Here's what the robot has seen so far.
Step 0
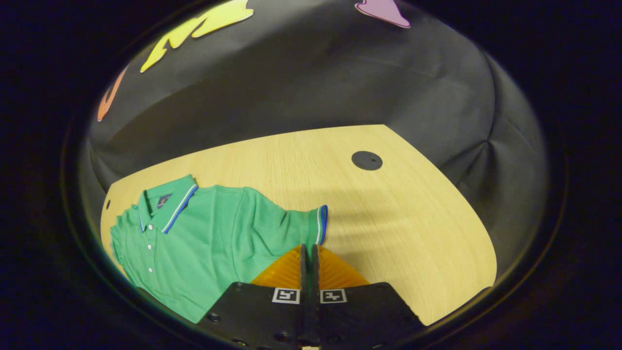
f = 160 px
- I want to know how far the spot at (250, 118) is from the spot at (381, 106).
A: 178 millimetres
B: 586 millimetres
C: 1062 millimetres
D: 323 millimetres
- D
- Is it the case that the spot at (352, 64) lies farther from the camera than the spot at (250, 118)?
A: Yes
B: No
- B
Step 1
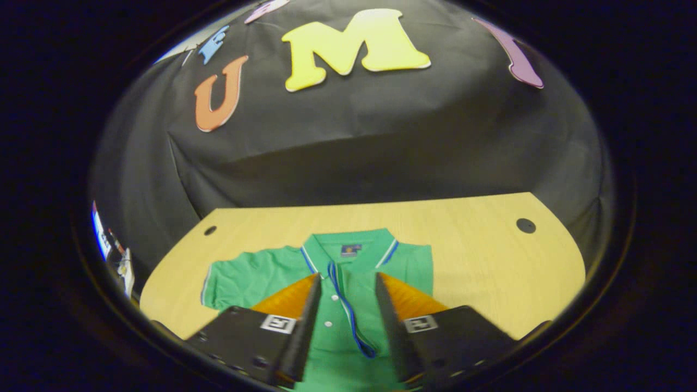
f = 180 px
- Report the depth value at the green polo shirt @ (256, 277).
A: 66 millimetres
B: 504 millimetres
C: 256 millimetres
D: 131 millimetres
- C
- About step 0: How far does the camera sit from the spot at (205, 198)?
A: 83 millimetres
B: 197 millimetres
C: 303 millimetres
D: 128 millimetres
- B
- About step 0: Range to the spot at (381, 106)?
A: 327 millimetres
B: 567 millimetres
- A
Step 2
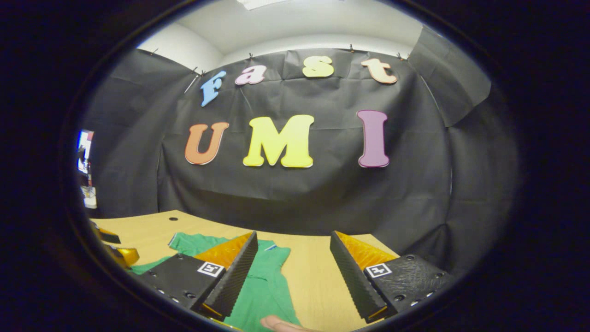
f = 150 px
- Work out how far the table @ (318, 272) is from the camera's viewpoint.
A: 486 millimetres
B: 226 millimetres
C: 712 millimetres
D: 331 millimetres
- D
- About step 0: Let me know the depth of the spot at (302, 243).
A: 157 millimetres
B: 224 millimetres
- A
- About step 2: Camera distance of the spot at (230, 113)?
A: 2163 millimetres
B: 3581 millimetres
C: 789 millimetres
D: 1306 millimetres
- C
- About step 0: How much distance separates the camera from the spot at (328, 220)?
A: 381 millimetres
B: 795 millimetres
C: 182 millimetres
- C
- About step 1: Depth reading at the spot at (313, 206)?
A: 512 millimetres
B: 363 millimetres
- A
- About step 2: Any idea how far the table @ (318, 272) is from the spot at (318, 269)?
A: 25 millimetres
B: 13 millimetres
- B
